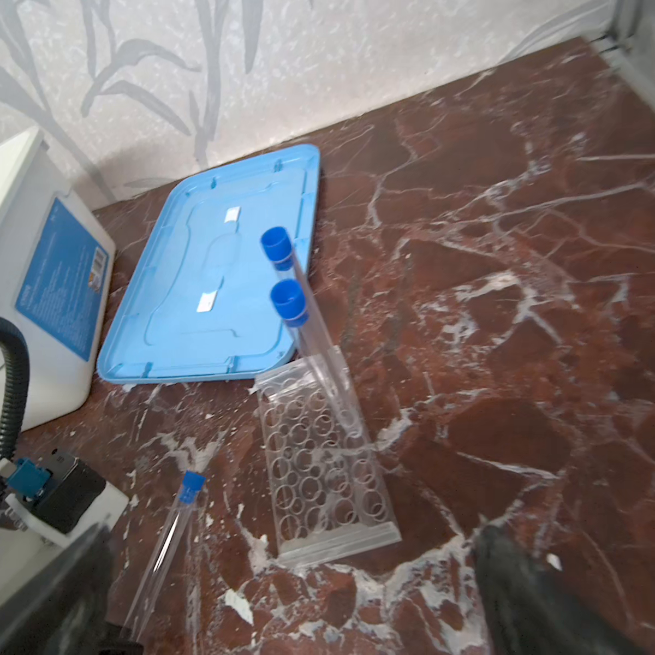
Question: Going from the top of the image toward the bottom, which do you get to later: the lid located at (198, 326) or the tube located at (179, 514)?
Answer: the tube

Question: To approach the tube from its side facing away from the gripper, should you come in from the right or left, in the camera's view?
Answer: left

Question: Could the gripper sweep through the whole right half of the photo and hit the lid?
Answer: no

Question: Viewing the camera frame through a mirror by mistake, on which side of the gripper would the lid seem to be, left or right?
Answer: right

